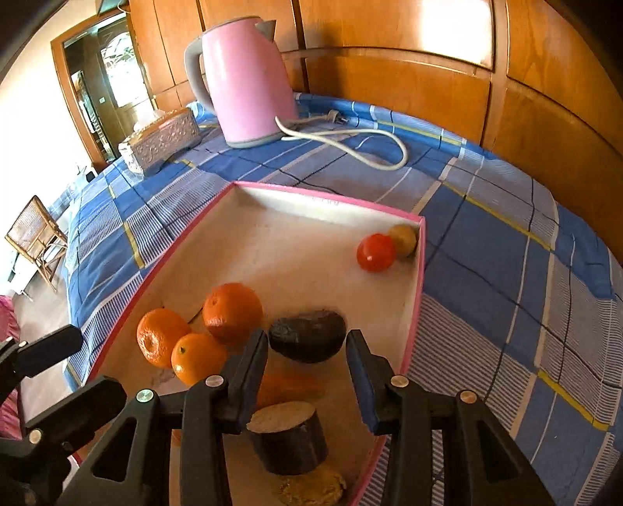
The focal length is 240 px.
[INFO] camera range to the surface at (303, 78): 405 mm
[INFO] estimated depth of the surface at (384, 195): 243 mm
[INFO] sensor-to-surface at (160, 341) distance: 126 mm
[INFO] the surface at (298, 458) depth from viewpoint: 82 mm
